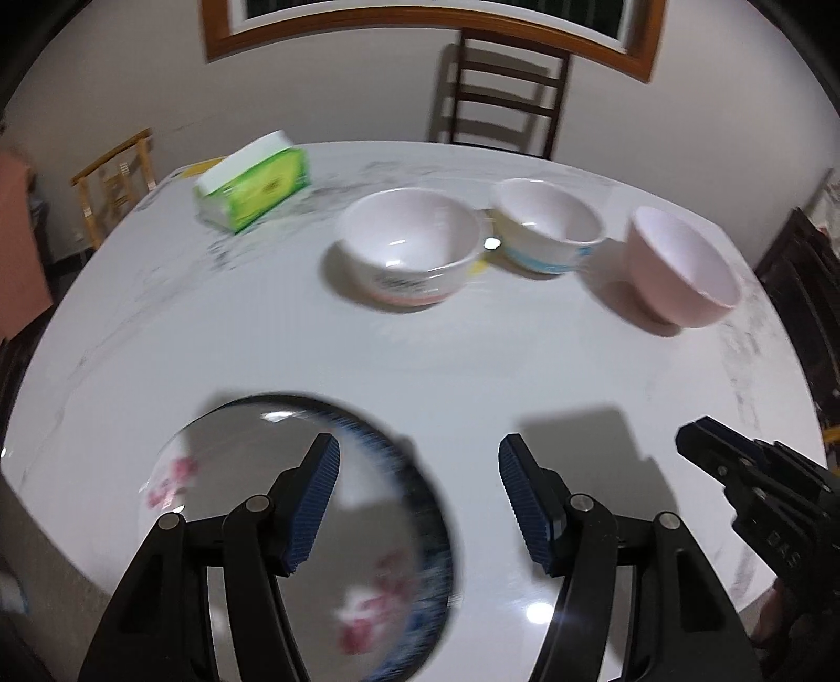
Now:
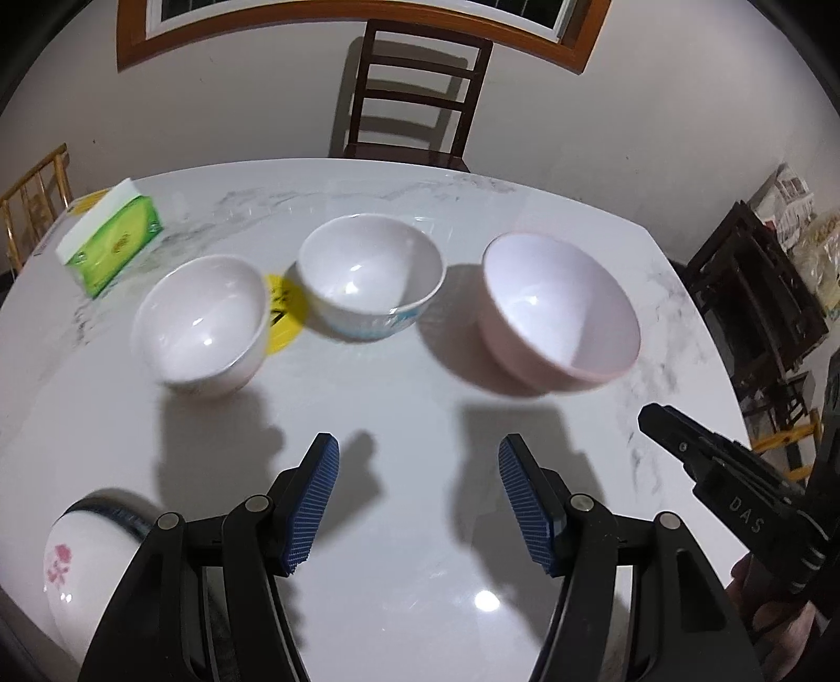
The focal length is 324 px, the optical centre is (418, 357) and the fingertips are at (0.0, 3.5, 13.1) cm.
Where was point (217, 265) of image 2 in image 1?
[419, 195]
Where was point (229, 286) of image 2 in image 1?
[436, 215]
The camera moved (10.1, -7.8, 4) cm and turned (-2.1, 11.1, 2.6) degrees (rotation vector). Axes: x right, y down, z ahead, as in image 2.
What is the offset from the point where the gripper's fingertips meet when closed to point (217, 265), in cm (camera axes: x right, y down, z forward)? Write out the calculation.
Match in image 1: (419, 195)
Lens distortion: too large to triangulate
Depth ~ 21.3 cm
Right of the camera ~ -16.0 cm
Down from the camera ~ -7.3 cm
Offset = (right, down, depth) - fingertips = (-16.0, -7.3, 21.3) - (0.0, 3.5, 13.1) = (-16.0, -10.8, 8.2) cm
Between the fingers? no
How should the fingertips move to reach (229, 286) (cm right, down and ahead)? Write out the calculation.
Match in image 1: (436, 215)
Lens distortion: too large to triangulate
Depth ~ 22.6 cm
Right of the camera ~ -15.3 cm
Down from the camera ~ -5.7 cm
Offset = (right, down, depth) - fingertips = (-15.3, -5.7, 22.6) - (0.0, 3.5, 13.1) = (-15.3, -9.2, 9.5) cm
Between the fingers? no
